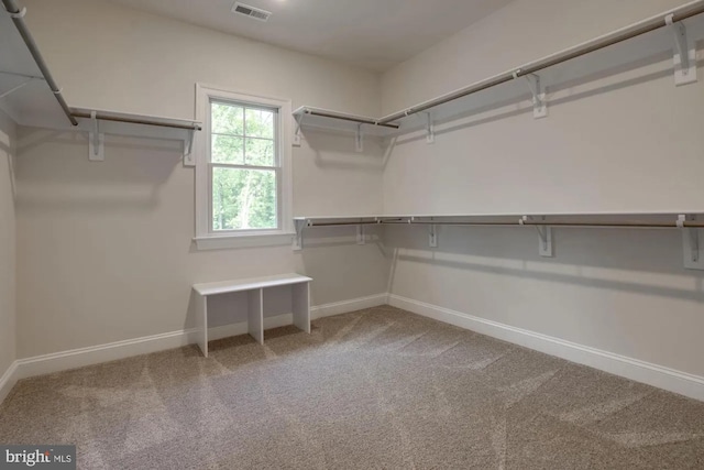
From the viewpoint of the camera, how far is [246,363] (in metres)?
2.75

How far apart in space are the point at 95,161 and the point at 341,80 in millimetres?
2548

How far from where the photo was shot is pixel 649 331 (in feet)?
7.48

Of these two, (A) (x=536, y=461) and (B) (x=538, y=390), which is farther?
(B) (x=538, y=390)

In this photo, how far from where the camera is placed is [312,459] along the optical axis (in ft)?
5.35

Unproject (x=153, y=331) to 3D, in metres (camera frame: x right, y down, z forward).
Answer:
(-1.69, 0.82, 3.01)

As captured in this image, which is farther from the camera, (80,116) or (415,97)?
(415,97)

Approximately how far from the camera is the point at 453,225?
11.4ft

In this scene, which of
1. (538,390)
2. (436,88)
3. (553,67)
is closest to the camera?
(538,390)

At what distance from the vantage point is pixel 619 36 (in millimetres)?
2059

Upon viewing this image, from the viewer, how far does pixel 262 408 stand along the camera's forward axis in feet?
6.82

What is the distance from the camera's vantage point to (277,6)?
9.52 ft

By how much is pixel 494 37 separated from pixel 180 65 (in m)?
2.74

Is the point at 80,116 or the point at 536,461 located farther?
the point at 80,116

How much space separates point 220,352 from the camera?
2971mm

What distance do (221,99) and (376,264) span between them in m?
2.44

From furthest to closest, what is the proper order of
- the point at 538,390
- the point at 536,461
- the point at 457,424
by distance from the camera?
the point at 538,390
the point at 457,424
the point at 536,461

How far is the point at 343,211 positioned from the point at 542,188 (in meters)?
2.02

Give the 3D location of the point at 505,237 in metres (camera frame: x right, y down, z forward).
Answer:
(1.34, 0.02, 3.09)

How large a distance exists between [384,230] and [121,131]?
9.32 ft

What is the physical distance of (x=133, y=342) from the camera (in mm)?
2916

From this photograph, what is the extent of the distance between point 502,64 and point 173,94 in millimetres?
2834

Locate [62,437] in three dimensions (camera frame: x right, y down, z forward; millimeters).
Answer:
(-1490, 1040, 1821)
